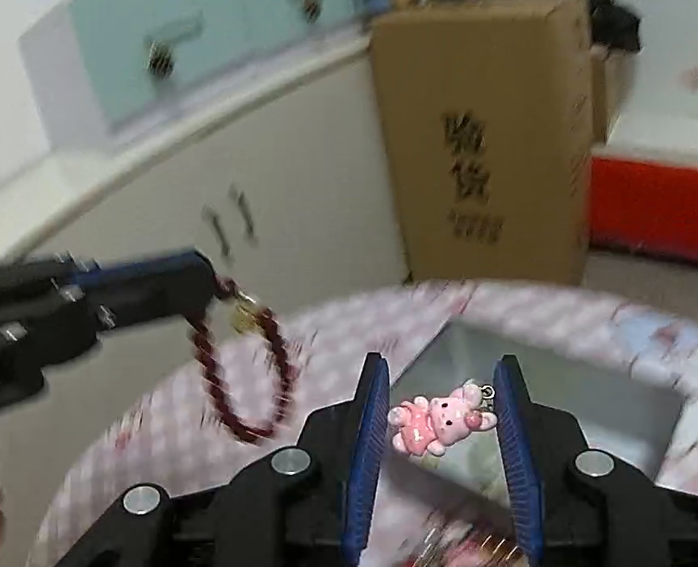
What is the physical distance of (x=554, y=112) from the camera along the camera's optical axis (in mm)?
903

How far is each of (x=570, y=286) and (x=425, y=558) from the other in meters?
1.16

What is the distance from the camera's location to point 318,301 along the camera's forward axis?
117.3 cm

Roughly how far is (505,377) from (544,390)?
0.19 meters

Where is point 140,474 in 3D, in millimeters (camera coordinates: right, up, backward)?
(-160, -142, -331)

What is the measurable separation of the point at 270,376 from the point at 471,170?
2.833 ft

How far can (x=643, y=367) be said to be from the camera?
11.47 inches

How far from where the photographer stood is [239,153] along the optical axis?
89.8 cm

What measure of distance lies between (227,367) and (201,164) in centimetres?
53.9

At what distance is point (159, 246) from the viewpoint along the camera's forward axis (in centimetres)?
80.8

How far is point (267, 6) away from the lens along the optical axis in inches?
37.30

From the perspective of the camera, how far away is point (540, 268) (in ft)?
3.85

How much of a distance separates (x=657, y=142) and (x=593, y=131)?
19.8 centimetres

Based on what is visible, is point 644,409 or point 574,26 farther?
point 574,26

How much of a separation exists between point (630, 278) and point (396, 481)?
1.33 m

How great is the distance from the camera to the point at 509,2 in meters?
0.96

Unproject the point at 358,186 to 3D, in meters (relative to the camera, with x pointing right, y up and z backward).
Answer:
(0.021, 0.232, -1.190)

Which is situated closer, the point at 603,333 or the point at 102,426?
the point at 603,333

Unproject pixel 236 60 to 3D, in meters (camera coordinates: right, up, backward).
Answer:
(-0.246, 0.450, -0.940)

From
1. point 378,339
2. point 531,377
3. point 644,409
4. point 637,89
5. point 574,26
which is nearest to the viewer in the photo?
point 644,409

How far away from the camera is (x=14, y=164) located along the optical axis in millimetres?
973

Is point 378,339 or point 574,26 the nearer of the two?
point 378,339

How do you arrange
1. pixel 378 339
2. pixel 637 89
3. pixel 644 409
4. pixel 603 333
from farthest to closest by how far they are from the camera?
pixel 637 89, pixel 378 339, pixel 603 333, pixel 644 409
